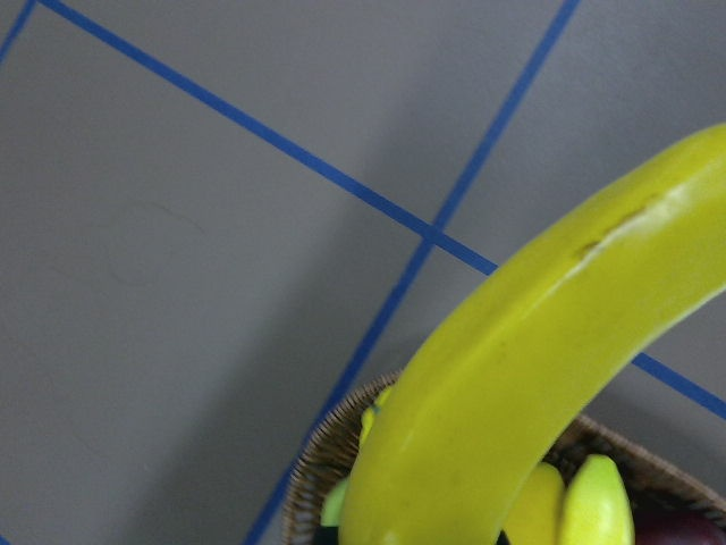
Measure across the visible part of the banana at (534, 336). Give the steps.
Physical size ≈ 3.1 cm
Endpoints: (479, 286), (596, 392)
Size in pixels = √((596 − 479)² + (392 − 286)²) = 158 px
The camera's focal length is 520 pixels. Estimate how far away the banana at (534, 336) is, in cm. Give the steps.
Distance = focal length × physical size ÷ size in pixels = 520 × 3.1 ÷ 158 = 10.2 cm
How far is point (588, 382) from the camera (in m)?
0.100
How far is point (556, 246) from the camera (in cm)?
10.2
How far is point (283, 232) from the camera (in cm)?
39.7
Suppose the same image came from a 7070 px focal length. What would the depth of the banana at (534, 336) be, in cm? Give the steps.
Distance = focal length × physical size ÷ size in pixels = 7070 × 3.1 ÷ 158 = 138.7 cm
